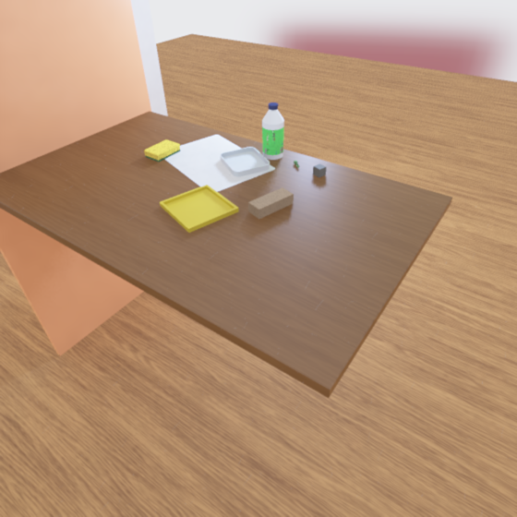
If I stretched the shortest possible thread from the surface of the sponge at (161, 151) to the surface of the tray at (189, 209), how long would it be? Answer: 240 mm.
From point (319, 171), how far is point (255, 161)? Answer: 223 mm.
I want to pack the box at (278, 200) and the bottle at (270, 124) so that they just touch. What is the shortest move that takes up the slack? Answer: 230 mm.
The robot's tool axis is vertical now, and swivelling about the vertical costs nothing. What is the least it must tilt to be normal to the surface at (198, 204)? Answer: 0°.
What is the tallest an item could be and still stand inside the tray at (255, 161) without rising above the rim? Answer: 14 mm.
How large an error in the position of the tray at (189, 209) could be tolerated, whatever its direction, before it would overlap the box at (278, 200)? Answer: 26 mm.
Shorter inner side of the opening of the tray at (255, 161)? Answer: 117 mm.
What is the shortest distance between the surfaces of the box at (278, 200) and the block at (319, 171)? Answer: 155 mm.
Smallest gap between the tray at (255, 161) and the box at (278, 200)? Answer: 159 mm.
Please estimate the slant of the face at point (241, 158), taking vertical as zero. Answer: 89°.
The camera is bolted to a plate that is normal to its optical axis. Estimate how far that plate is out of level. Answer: 50°.
